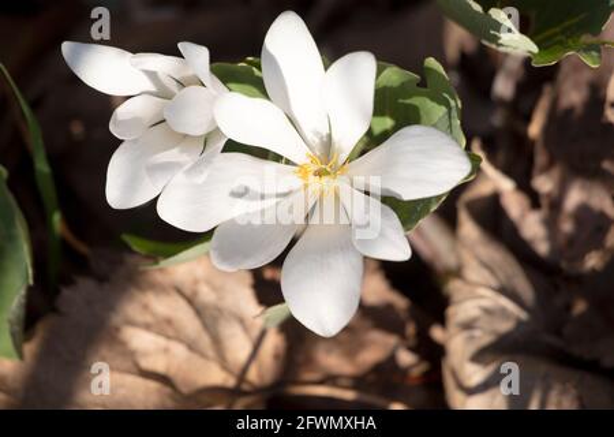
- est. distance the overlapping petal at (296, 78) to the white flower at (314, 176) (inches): 0.7
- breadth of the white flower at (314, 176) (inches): 1.6
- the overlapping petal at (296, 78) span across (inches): 0.4
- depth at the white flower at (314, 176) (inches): 8.1
